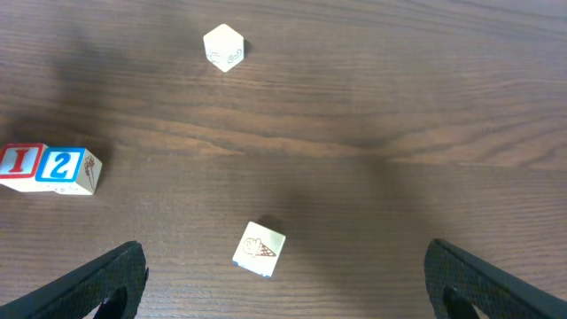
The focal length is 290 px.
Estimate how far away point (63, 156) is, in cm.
22.2
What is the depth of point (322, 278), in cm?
23.1
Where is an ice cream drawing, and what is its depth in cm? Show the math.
Position in the image: (254, 248)
Edges: (243, 248), (268, 248)
Size in pixels = 268 - 243 = 25 px
True size ≈ 1.8 cm
Depth = focal length * true size / size in pixels = 290 * 1.8 / 25 = 20.9 cm
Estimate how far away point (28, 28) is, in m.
0.309
